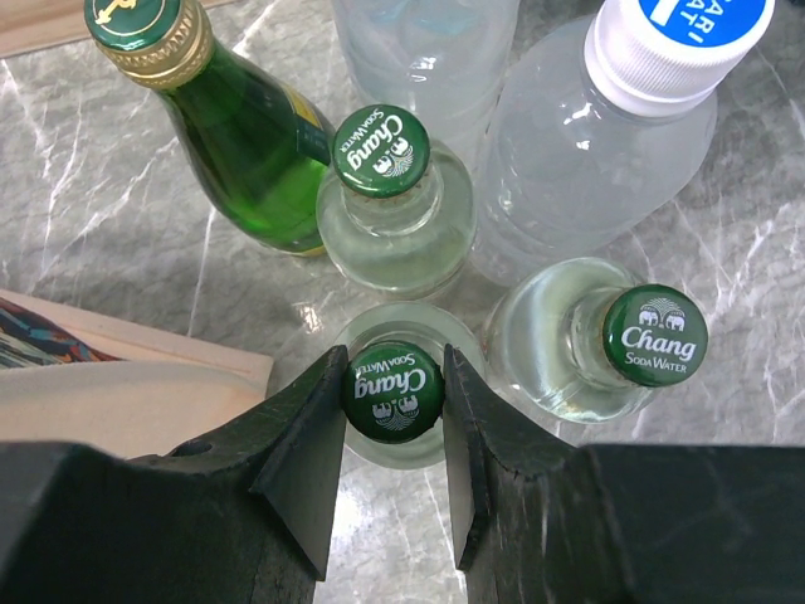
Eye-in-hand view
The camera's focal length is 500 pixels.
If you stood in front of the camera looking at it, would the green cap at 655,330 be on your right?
no

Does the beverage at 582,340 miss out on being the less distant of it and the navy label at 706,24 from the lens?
yes

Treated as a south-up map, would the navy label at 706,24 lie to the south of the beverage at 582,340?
yes

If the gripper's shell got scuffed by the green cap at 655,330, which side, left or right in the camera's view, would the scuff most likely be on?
right

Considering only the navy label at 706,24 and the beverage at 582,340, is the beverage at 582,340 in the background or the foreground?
the background

